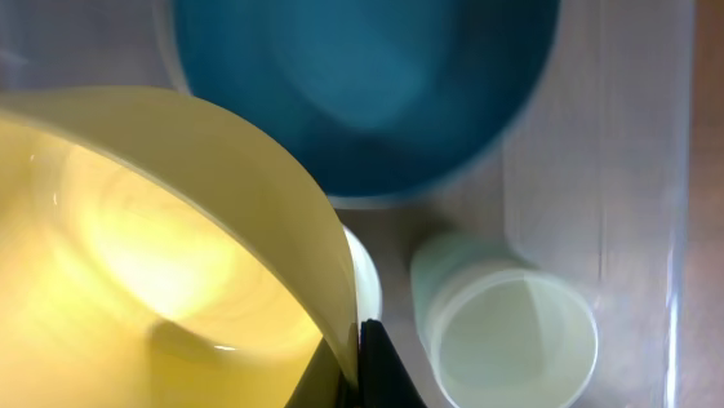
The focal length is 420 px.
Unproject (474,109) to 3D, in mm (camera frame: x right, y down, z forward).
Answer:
(71, -60, 265)

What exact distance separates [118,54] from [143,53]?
0.018 meters

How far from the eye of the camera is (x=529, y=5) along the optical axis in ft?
0.786

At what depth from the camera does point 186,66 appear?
234 millimetres

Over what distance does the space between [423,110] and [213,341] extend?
202 millimetres

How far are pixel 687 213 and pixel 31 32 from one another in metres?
0.511

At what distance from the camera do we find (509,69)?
25.1cm

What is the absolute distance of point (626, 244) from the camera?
1.112 ft

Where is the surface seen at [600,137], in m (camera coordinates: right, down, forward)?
(0.185, -0.052, 0.323)

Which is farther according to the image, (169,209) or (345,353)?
(169,209)

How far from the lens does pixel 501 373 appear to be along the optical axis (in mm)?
220

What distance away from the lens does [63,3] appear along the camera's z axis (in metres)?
0.281

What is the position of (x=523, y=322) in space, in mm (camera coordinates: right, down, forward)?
(84, 61, 219)

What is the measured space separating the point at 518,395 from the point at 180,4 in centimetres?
28.0

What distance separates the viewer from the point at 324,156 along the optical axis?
0.920 feet

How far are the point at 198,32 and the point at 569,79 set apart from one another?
263mm

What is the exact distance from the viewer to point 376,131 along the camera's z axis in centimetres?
28.7

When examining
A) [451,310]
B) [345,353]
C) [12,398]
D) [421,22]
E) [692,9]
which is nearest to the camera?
[345,353]

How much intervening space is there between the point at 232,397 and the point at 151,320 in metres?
0.036

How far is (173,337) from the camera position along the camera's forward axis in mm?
136

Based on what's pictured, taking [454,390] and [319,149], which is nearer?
[454,390]

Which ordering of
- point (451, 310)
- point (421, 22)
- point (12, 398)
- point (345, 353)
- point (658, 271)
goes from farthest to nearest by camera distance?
1. point (658, 271)
2. point (421, 22)
3. point (451, 310)
4. point (12, 398)
5. point (345, 353)
